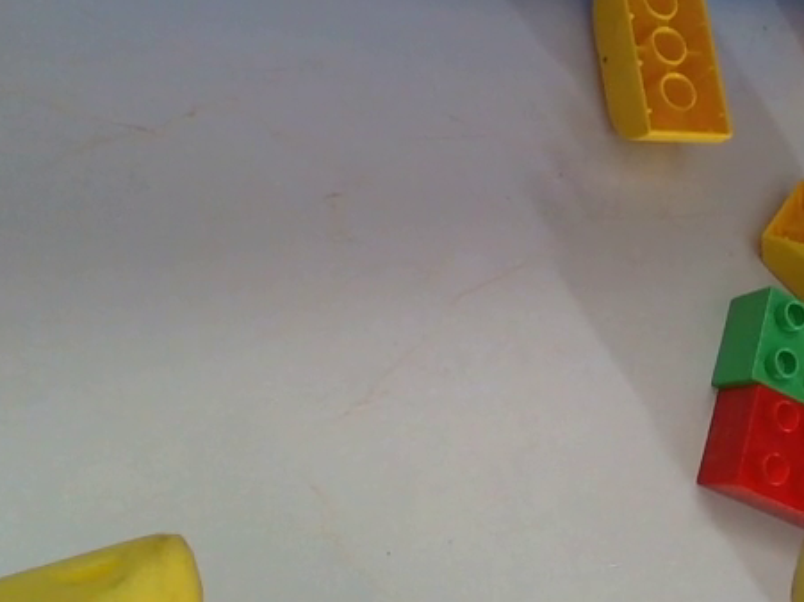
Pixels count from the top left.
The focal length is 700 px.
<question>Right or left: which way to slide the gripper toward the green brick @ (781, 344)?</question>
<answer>right</answer>
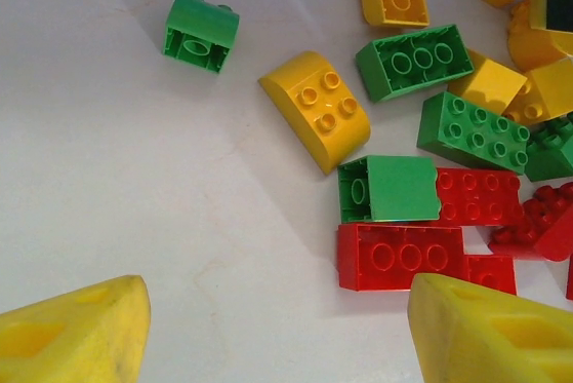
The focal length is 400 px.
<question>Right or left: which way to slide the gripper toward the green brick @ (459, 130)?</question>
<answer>right</answer>
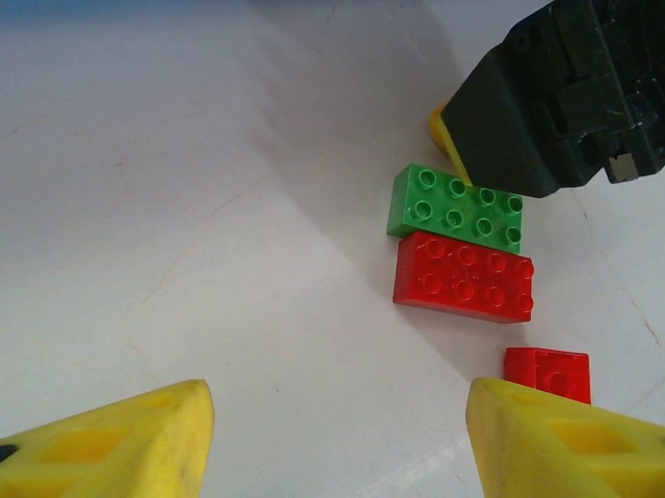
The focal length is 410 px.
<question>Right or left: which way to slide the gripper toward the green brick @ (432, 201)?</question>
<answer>right</answer>
